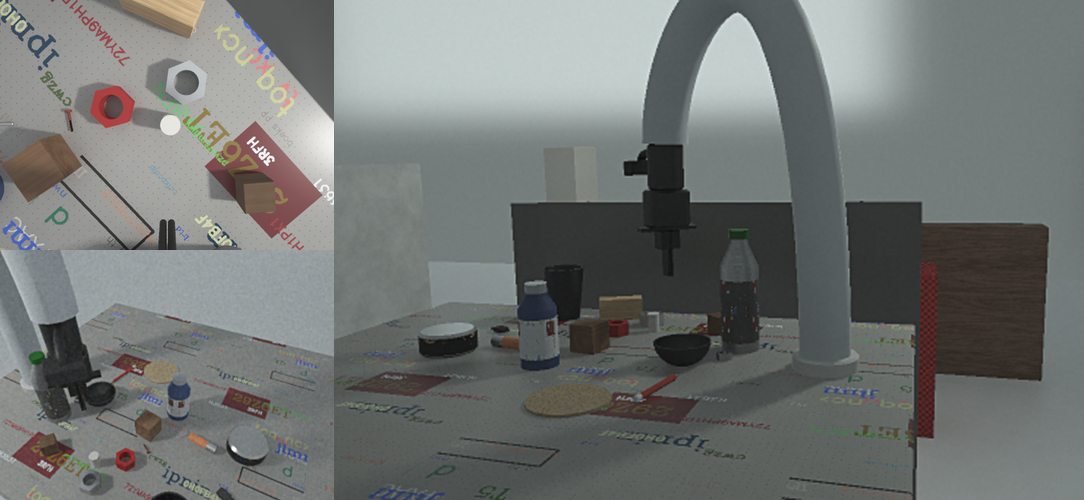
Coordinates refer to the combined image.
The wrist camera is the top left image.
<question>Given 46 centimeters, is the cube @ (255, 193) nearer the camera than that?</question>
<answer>yes</answer>
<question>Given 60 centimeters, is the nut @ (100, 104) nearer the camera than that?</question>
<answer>yes</answer>
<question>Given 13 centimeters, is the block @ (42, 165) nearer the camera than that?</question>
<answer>no</answer>
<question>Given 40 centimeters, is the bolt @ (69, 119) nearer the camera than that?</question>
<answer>yes</answer>
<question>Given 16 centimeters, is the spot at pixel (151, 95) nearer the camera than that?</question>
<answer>no</answer>
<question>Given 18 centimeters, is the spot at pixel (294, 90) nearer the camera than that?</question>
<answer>no</answer>
